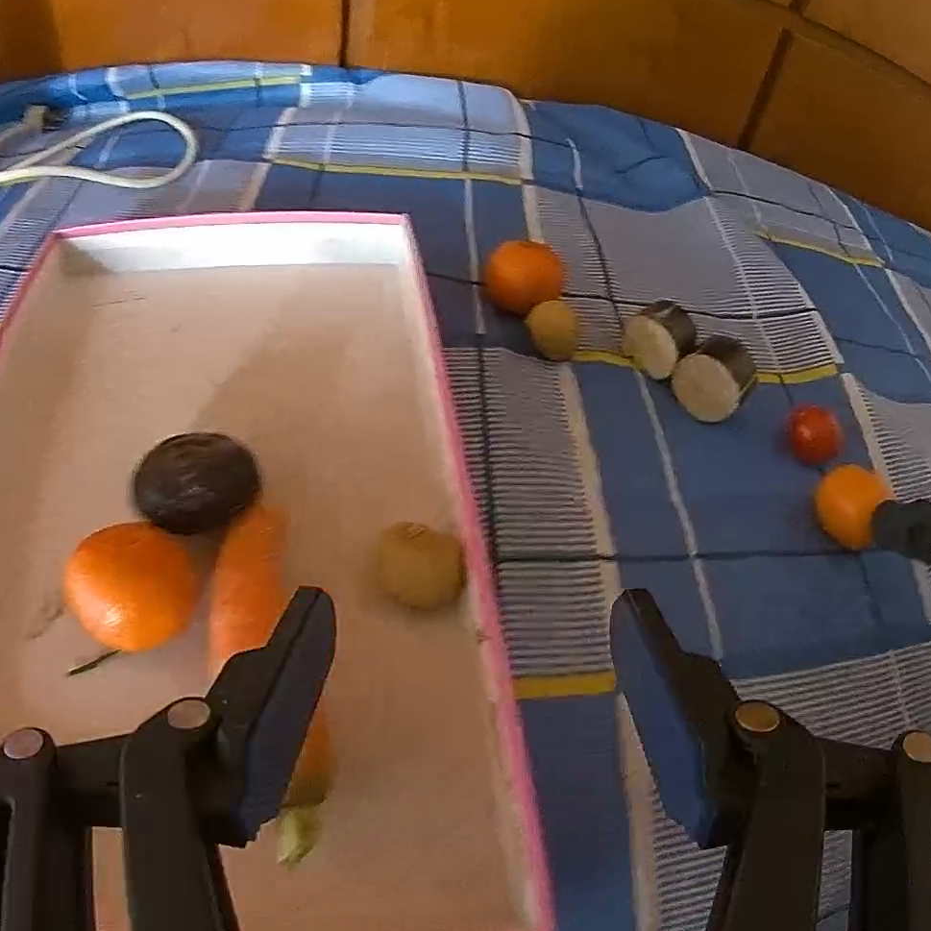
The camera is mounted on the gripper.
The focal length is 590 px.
To separate the kiwi at pixel 421,564 from the carrot at pixel 248,591 by inserting the gripper between them, on which side of the kiwi at pixel 421,564 does it enter in the image, right or left?
Answer: Left
If this photo were flipped horizontally, which side of the carrot at pixel 248,591 would the kiwi at pixel 421,564 appear on, right or left?
Answer: Left
